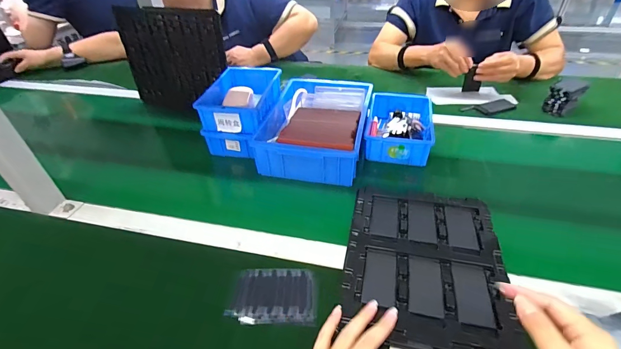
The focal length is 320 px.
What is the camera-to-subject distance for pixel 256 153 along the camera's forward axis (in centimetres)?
60.8

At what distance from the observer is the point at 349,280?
445 millimetres

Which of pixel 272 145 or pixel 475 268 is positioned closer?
pixel 475 268

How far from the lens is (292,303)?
42.7cm

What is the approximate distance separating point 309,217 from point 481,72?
58.9 centimetres

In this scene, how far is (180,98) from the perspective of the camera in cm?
88.3

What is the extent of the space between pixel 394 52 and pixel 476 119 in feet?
1.270

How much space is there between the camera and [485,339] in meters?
0.375

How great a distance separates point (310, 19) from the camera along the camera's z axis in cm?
105.7

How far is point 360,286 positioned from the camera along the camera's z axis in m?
0.436

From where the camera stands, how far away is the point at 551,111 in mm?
775

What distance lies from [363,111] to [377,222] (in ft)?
0.824

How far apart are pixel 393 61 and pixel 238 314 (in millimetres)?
897

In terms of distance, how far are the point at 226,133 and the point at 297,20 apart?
0.573 m

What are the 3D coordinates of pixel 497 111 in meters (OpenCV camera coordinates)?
(0.465, -0.158, 0.797)

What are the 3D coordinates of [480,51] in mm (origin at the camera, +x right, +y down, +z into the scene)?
(543, -395, 1027)

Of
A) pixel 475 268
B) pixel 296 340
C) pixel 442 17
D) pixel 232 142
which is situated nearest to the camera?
pixel 296 340

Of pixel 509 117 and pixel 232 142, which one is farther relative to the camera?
pixel 509 117

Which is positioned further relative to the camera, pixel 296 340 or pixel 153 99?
pixel 153 99

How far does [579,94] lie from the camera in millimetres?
762

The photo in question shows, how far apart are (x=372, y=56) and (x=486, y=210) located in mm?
687

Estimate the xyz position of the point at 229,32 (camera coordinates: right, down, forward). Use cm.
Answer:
(-27.8, -48.5, 109.7)

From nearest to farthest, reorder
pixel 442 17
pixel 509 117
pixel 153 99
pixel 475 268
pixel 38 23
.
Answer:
pixel 475 268, pixel 509 117, pixel 153 99, pixel 442 17, pixel 38 23
